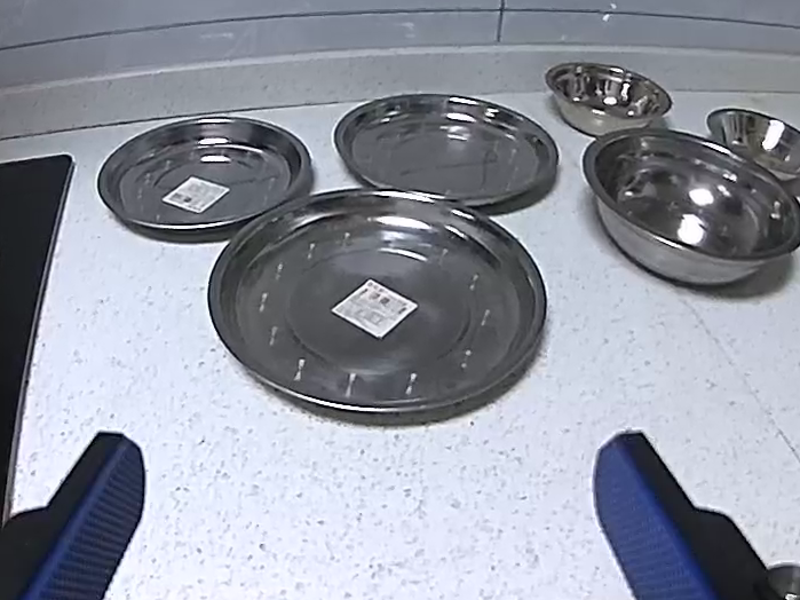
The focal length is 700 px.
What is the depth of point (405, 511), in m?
0.321
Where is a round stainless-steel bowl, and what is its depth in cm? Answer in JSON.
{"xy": [770, 142], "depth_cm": 61.0}
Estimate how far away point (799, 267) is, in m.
0.483
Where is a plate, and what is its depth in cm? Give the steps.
Pixel: (402, 307)
Endpoints: (210, 290), (544, 320)
Span in pixels = sqrt((544 - 210)^2 + (320 - 290)^2) = 335 px
Physical span: about 20.4 cm
Distance from the camera = focal length * physical span / span in pixels = 700 * 20.4 / 335 = 42.6 cm
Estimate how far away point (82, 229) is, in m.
0.494
